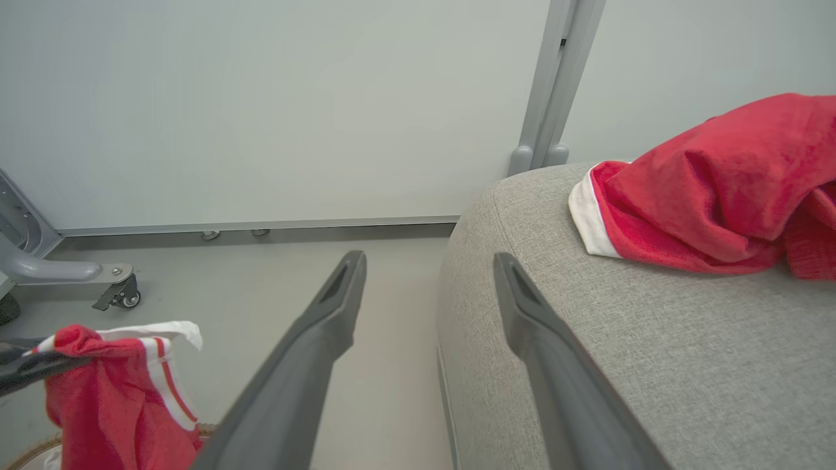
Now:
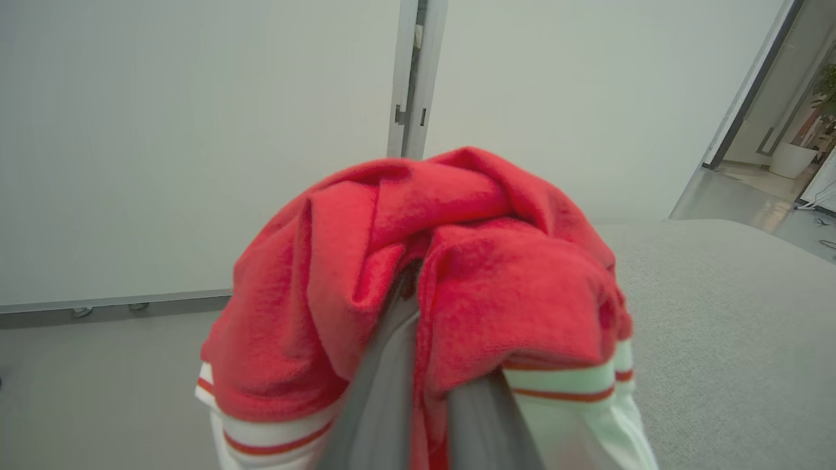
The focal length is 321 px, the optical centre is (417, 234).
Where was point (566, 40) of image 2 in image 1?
out of view
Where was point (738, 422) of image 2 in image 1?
out of view
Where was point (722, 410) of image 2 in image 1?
out of view
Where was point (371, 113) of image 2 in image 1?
out of view
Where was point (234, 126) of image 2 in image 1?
[350, 21]
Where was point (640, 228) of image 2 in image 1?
out of view
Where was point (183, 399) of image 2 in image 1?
hidden
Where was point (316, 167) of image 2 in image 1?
[446, 73]
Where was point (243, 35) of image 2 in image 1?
out of view
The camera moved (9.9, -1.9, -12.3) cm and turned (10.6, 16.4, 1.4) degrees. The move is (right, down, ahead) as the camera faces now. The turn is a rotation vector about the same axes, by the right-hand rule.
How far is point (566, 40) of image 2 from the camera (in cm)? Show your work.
In image 1: out of view, so can't triangulate
Estimated depth ≈ 66.9 cm
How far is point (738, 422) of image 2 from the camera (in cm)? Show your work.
In image 1: out of view, so can't triangulate
Estimated depth ≈ 25.9 cm
